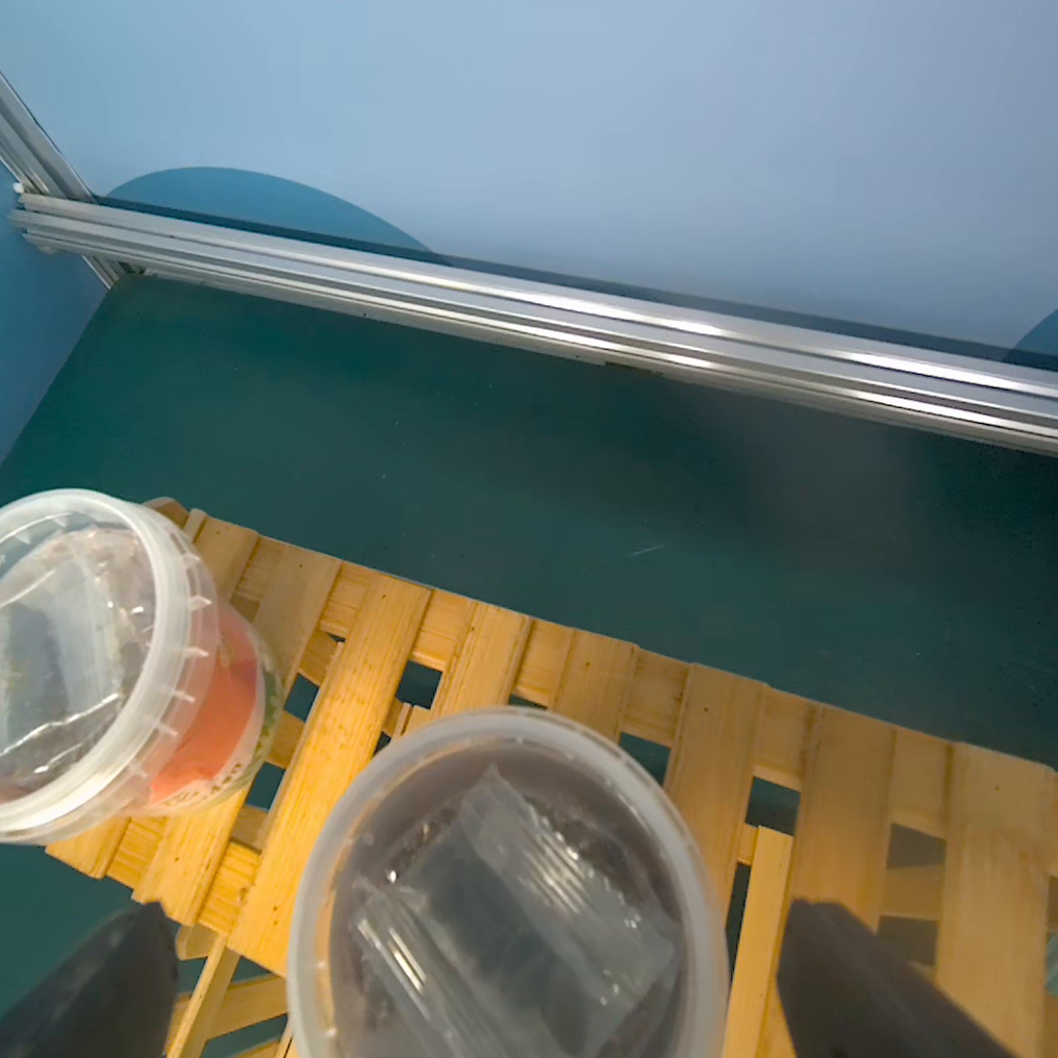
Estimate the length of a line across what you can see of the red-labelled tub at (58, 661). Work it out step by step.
Physical size ≈ 6.9 cm
Opposite edges: (22, 498), (104, 823)
Size in pixels = √((104 − 22)² + (823 − 498)²) = 335 px
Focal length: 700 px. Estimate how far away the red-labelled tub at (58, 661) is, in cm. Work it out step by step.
Depth = focal length × physical size ÷ size in pixels = 700 × 6.9 ÷ 335 = 14.4 cm
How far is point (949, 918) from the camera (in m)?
0.154
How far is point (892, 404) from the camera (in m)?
0.445
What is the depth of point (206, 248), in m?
0.581
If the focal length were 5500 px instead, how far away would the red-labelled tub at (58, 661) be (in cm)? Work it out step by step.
Depth = focal length × physical size ÷ size in pixels = 5500 × 6.9 ÷ 335 = 113.3 cm
